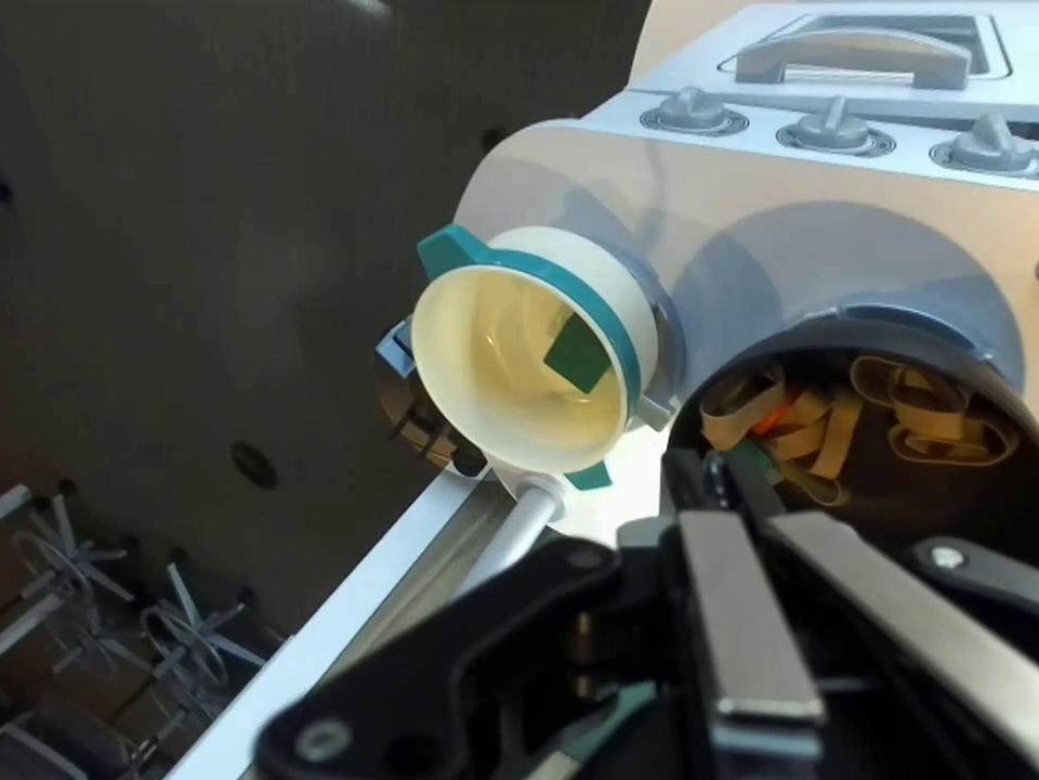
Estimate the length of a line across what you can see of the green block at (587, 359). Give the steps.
Physical span ~ 3.4 cm
Edge pixels: (557, 336), (605, 373)
Span in pixels = sqrt((605 - 557)**2 + (373 - 336)**2) = 61 px
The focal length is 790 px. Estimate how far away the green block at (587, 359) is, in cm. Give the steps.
Distance from the camera = focal length * physical span / span in pixels = 790 * 3.4 / 61 = 44.0 cm
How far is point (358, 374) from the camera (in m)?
2.296
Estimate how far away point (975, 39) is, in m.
0.520
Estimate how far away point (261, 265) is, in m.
2.225
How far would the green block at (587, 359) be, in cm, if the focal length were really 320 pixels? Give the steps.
Distance from the camera = focal length * physical span / span in pixels = 320 * 3.4 / 61 = 17.8 cm
